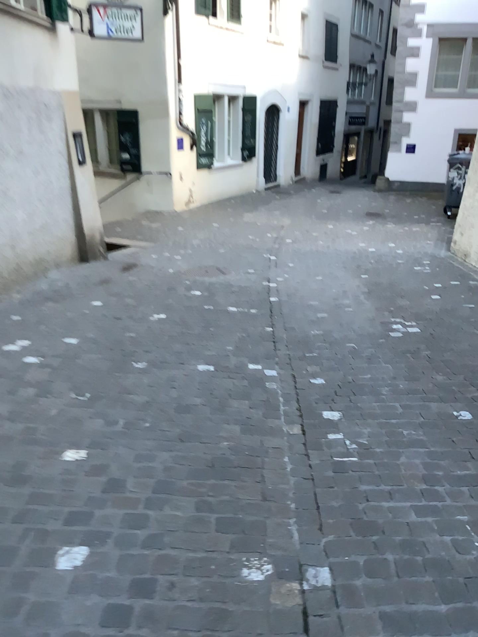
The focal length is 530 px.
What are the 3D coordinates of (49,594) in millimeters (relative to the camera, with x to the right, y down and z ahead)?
(-563, 848, 1582)

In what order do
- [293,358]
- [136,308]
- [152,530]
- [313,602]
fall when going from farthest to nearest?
[136,308]
[293,358]
[152,530]
[313,602]

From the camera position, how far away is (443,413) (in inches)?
114

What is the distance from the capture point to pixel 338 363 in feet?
12.0

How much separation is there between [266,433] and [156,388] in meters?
0.80

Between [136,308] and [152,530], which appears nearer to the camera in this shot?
[152,530]

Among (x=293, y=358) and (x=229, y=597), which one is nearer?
(x=229, y=597)

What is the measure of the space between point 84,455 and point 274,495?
86 centimetres

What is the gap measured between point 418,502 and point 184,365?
1849 mm

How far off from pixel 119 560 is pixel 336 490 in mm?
912

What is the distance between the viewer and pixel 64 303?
16.3 ft

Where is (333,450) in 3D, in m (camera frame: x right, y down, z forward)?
(0.45, 0.66, 2.50)

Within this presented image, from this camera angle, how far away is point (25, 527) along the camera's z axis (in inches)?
73.3

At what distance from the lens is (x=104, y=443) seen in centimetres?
248

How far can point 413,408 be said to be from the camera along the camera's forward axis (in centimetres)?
296

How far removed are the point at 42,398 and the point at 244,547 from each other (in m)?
1.58

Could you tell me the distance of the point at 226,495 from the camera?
2.13 metres

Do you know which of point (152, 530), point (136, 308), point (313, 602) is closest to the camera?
point (313, 602)

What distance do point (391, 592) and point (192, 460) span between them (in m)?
1.03

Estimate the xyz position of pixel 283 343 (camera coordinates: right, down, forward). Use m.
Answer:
(0.35, 0.25, 4.09)

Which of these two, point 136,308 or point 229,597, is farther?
point 136,308

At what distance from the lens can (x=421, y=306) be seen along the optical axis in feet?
16.4

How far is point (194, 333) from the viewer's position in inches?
167
